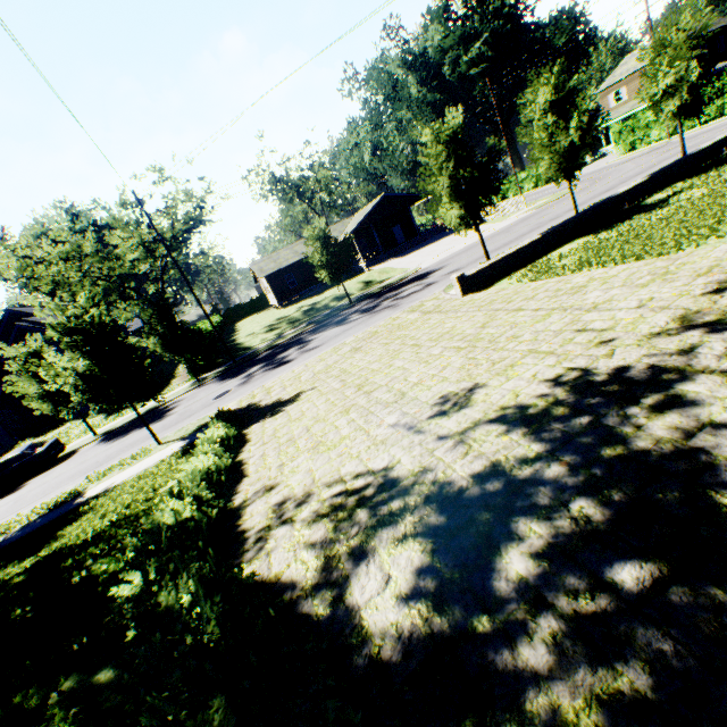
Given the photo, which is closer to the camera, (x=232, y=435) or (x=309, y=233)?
(x=232, y=435)

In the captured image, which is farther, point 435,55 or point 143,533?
point 435,55

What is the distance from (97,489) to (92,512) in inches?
128

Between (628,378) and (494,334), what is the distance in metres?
3.95

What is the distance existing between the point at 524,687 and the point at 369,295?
25.5 meters

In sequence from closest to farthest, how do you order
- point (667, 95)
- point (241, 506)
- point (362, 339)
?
point (241, 506) < point (362, 339) < point (667, 95)

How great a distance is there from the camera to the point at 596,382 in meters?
4.53

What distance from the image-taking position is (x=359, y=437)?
6336 mm

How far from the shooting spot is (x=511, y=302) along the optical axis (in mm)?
10156

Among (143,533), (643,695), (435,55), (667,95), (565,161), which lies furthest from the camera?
(435,55)

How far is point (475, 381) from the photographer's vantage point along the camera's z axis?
624 cm

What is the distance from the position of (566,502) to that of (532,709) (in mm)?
1574

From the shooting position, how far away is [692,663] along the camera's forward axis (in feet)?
6.48

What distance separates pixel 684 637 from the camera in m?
2.08

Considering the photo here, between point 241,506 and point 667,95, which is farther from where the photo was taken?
point 667,95

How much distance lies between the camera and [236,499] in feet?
21.0

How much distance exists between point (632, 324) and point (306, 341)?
18012mm

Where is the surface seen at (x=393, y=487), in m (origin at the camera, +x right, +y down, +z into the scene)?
(0.36, 1.51, 4.40)

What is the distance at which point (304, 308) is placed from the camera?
34188mm

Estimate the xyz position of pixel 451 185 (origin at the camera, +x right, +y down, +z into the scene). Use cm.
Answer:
(391, -790, 1616)

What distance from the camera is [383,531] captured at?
12.6 feet

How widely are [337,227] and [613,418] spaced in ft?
154

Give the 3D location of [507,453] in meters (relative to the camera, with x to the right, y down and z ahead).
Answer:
(1.61, 1.01, 4.07)
